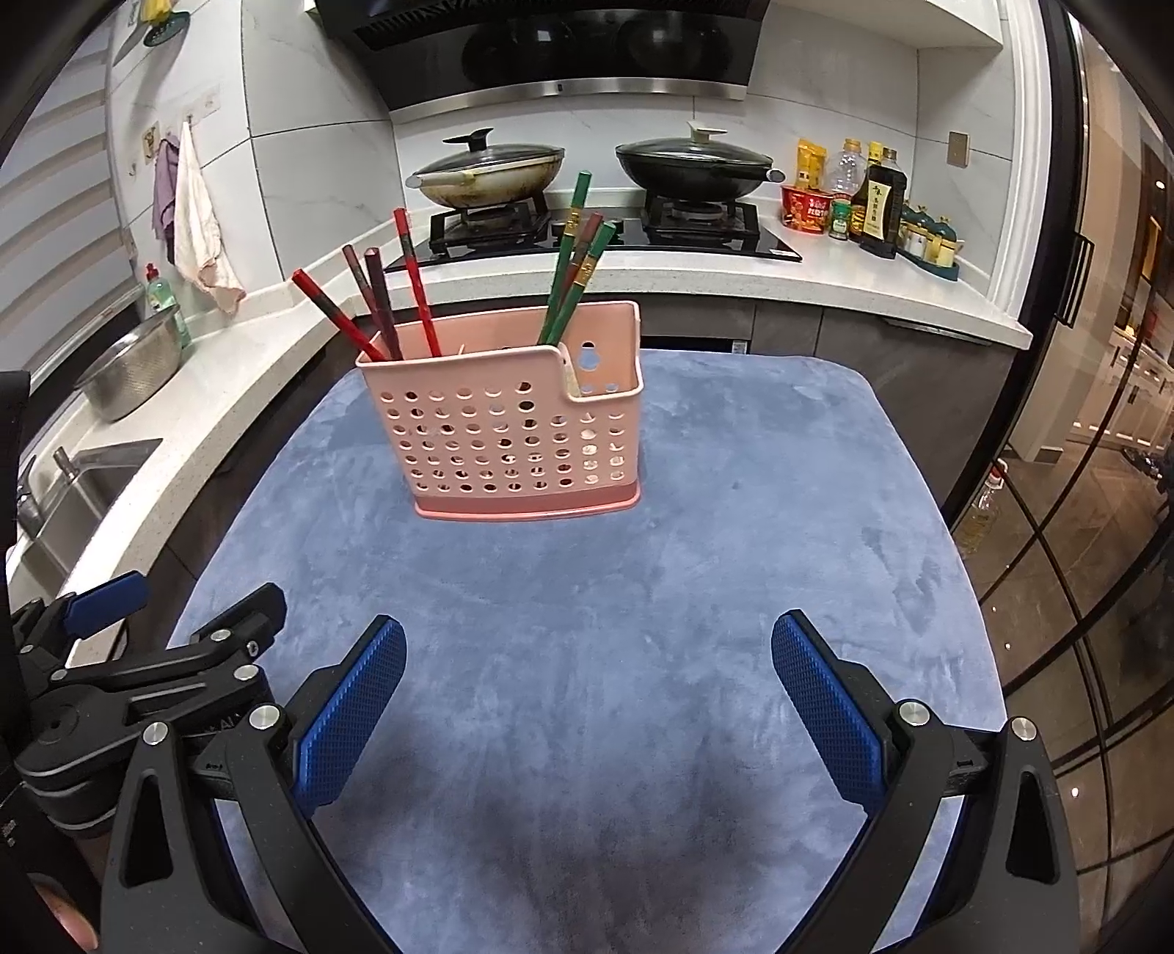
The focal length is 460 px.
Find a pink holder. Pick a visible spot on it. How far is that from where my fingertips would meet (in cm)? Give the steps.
Where the fingertips would meet: pixel (593, 618), depth ≈ 12.9 cm
Pink holder: pixel (491, 435), depth ≈ 29.5 cm
Ahead = object depth − fingertip depth = 29.5 − 12.9 = 16.6 cm
Right of the fingertips ≈ -6.6 cm
Down from the fingertips ≈ -7.5 cm
Total distance = √(ahead² + right² + down²) = √(16.6² + (-6.6)² + (-7.5)²) = 19.4 cm
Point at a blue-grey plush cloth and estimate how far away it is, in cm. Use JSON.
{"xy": [588, 766], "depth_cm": 22.3}
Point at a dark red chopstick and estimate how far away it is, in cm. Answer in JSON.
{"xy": [299, 276], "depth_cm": 19.7}
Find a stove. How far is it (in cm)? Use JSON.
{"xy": [527, 227], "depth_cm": 79.1}
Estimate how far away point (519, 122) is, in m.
0.860
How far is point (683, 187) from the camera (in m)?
0.699
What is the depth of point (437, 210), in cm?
103.1
